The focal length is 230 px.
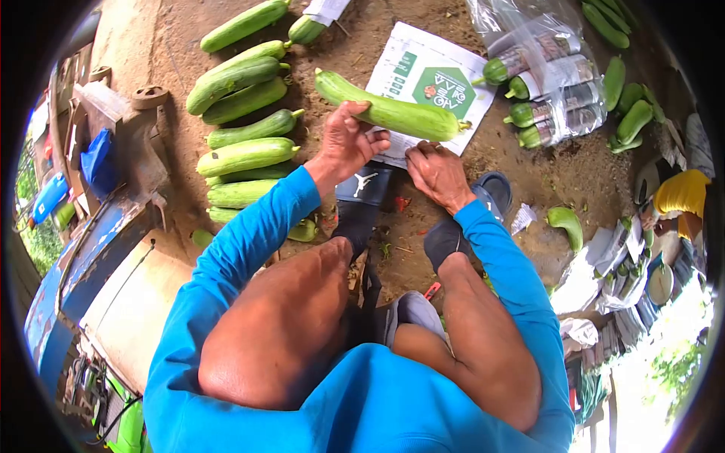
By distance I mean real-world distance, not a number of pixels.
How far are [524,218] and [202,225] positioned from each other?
1.030 m

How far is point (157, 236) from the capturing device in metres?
0.768

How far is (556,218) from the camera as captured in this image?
0.434 m

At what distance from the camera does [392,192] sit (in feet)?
1.764

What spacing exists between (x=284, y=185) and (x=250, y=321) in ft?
0.701

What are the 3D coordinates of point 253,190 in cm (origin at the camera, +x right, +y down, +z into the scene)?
(-24.2, -9.7, 44.3)

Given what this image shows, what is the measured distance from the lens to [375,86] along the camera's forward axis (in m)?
0.378

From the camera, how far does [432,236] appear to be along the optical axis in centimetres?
53.3

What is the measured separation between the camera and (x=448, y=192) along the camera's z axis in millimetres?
380

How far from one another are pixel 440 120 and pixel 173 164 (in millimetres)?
797

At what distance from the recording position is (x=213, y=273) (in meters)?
0.248

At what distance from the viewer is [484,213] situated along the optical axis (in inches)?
14.41

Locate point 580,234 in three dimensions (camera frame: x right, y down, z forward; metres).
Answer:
(0.599, -0.005, 0.446)

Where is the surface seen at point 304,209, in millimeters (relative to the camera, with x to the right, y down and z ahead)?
(-95, -41, 337)

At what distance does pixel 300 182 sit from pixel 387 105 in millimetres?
170

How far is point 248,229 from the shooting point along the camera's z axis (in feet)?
0.936

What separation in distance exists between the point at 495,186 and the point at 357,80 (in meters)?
0.355

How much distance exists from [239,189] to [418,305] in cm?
47.7
